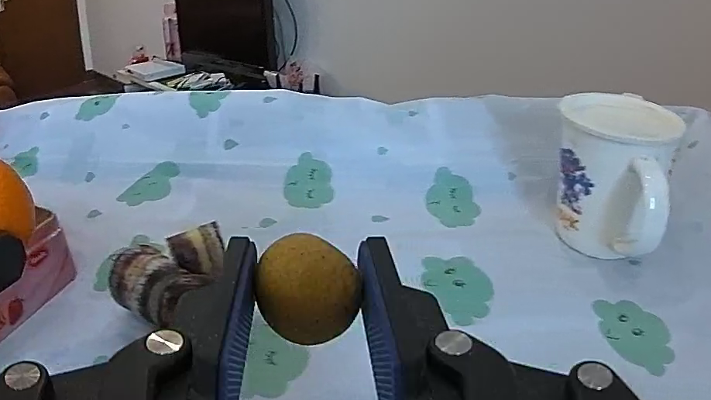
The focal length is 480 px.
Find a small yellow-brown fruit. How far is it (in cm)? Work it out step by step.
Pixel: (307, 289)
Edge pixels: (260, 259), (352, 321)
Apparent span = sqrt((352 - 260)^2 + (321 - 259)^2) = 111 px
Physical span: about 2.6 cm
Distance from the camera = focal length * physical span / apparent span = 480 * 2.6 / 111 = 11.2 cm
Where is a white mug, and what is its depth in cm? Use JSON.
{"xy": [617, 142], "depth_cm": 24.5}
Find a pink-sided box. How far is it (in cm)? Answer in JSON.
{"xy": [49, 264], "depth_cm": 26.8}
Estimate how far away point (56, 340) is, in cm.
23.1
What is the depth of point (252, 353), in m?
0.229
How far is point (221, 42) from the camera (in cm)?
211.0
